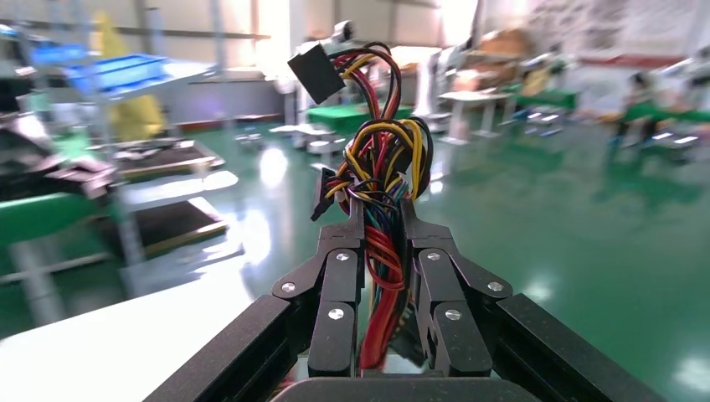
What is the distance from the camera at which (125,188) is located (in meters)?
1.479

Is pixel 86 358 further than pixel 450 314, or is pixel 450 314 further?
pixel 86 358

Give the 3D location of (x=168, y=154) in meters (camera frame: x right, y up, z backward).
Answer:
(-0.880, 0.235, -1.694)

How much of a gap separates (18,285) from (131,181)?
3.967 ft

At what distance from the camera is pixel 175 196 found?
1475 mm

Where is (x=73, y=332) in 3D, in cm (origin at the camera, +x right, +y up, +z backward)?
(-71.6, -32.2, -91.0)

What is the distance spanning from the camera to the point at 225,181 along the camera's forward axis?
163.1 cm

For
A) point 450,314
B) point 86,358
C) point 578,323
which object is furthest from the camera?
point 578,323

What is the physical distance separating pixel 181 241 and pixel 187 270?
0.493 feet

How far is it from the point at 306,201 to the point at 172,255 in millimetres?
1441

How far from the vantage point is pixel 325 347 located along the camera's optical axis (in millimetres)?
80

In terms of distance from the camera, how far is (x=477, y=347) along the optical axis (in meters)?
0.079

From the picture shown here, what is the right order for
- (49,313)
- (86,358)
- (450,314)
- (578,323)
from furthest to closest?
1. (578,323)
2. (49,313)
3. (86,358)
4. (450,314)

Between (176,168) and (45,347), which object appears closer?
(45,347)

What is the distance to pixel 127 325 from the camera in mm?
939

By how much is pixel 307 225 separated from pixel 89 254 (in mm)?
1382

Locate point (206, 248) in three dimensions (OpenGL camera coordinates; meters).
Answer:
(-0.705, -0.202, -1.699)

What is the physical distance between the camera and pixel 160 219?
70.75 inches

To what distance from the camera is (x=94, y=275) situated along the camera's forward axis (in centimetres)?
209.2

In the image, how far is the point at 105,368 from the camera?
2.690ft

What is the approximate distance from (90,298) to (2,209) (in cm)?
103.2

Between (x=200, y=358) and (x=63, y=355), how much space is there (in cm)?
106.3
